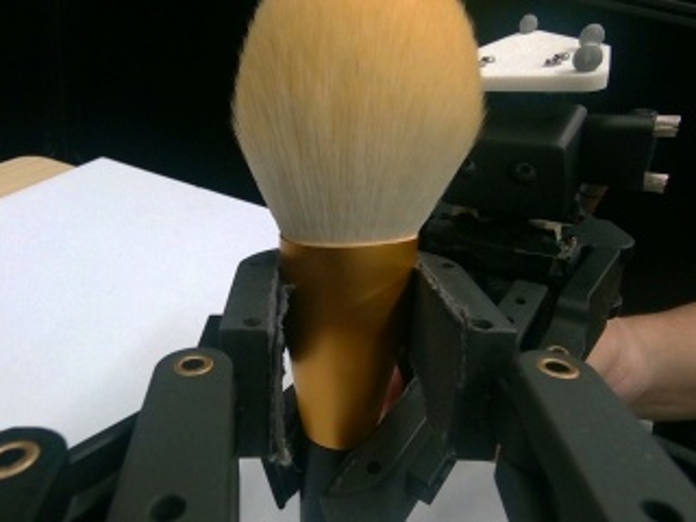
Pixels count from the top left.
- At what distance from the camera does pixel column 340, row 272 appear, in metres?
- Its depth is about 0.082 metres.
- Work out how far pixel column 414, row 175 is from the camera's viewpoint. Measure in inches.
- Looks like 3.2 inches.
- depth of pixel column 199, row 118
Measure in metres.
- Close to 1.146 metres.
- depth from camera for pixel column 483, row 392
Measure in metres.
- Estimated at 0.072 metres.
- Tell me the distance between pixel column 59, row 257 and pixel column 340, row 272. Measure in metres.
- They're about 0.361 metres apart.
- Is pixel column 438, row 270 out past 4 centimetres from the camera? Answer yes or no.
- yes
